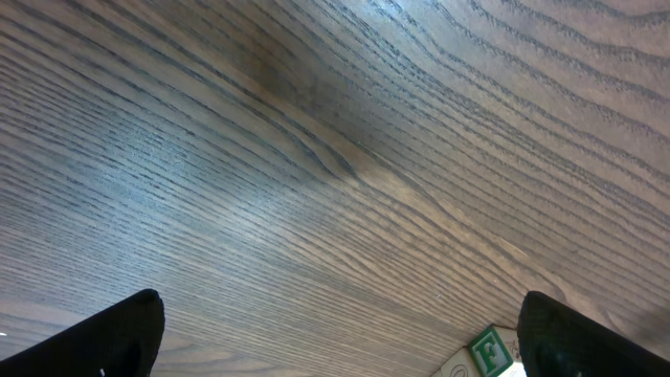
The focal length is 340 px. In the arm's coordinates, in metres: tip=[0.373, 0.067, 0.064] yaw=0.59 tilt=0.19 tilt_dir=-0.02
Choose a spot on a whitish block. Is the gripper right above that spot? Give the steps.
Whitish block: pixel (494, 346)
Where the gripper would land: (310, 179)
Gap right in the image ~ 0.125 m
Gap up in the image ~ -0.142 m
Image right, in the arm's axes = (cos(yaw), sin(yaw)) = (cos(0.59), sin(0.59)) = (0.831, 0.556)
Image up, in the arm's axes = (-sin(yaw), cos(yaw)) = (-0.556, 0.831)
Move = gap right * image right + gap up * image up = 0.125 * (0.831, 0.556) + (-0.142) * (-0.556, 0.831) = (0.183, -0.049) m
New position = tip + move = (0.373, 0.067) + (0.183, -0.049) = (0.556, 0.018) m
Distance to move = sqrt(0.183**2 + (-0.049)**2) = 0.189 m
Lined up (within 0.02 m)? 0.189 >= 0.02, so no
